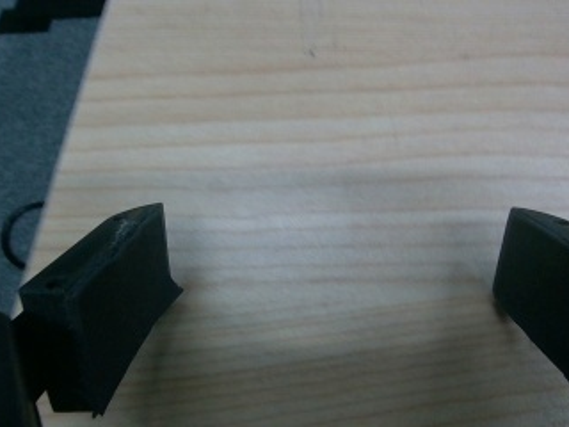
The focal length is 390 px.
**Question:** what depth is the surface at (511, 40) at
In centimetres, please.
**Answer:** 13.7 cm

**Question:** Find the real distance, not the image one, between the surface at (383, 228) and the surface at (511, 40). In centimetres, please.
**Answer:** 9.1 cm

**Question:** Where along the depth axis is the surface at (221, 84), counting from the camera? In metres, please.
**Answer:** 0.136 m

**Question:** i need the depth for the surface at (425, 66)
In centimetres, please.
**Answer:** 13.4 cm

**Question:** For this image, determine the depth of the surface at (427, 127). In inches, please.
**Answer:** 4.8 in

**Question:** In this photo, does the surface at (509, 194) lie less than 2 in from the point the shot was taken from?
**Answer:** no

